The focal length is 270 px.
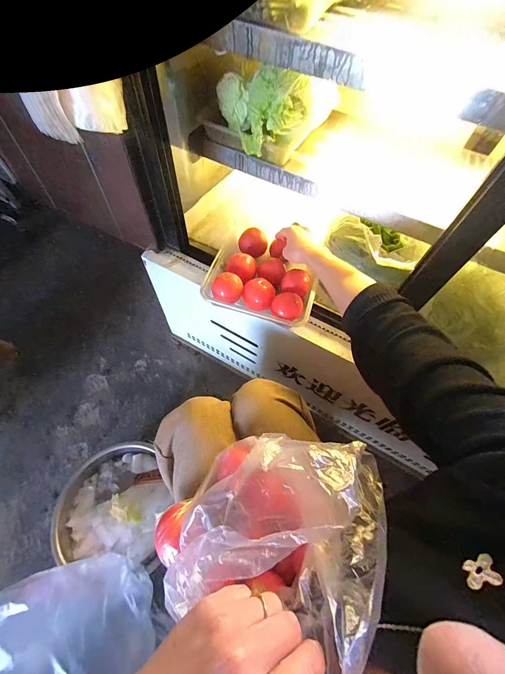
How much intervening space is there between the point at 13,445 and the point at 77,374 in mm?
265

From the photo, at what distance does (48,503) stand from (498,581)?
3.236 feet

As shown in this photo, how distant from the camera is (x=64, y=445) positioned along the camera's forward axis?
0.854 meters

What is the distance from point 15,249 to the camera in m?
1.168

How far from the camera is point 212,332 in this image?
0.875 metres

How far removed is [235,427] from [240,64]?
0.703 m

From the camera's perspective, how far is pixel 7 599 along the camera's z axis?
0.500 metres

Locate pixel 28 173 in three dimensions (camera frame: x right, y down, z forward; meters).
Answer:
(-0.893, -0.648, 1.091)

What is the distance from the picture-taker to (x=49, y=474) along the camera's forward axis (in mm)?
807

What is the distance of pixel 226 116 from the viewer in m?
0.596

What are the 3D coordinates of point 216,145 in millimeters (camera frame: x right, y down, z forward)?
(-80, -426, 612)

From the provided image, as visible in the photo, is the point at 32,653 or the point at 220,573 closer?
the point at 220,573

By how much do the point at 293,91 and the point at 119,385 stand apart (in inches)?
36.47

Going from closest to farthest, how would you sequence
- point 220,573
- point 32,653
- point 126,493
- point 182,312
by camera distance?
point 220,573
point 32,653
point 126,493
point 182,312

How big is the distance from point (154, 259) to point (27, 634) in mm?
729

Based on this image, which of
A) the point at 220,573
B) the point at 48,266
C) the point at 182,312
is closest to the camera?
the point at 220,573

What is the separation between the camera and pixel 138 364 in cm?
99.3

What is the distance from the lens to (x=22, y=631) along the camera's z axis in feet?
1.507

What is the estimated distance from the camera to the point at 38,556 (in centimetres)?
71.9

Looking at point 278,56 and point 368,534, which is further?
point 278,56

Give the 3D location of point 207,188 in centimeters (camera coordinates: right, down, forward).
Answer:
(-12.7, -41.7, 77.1)

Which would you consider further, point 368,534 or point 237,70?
point 237,70

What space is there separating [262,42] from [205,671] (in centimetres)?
72.5
